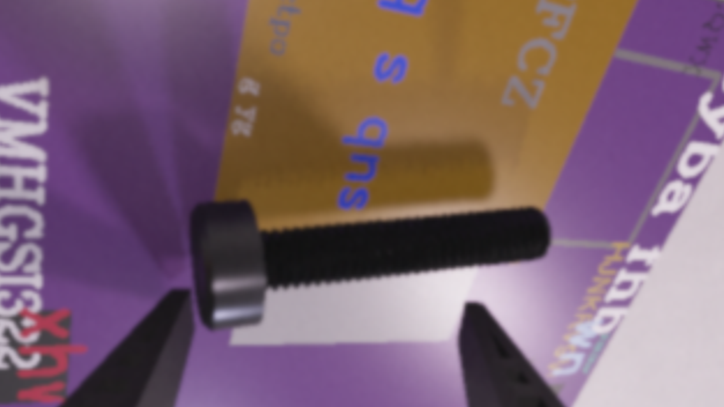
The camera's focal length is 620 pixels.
If the gripper were to line up with the book, would it shift left or right? Left.
how far sideways is pixel column 597, row 119 from the tool tip
No need to be exact. Right 6 cm.
What is the depth gap between the gripper fingertips and the book, along the approach direction only? No need to be exact. 1 cm.
Tell me the along-axis distance from the gripper's tips to pixel column 597, row 119. No need to be exact. 4 cm.
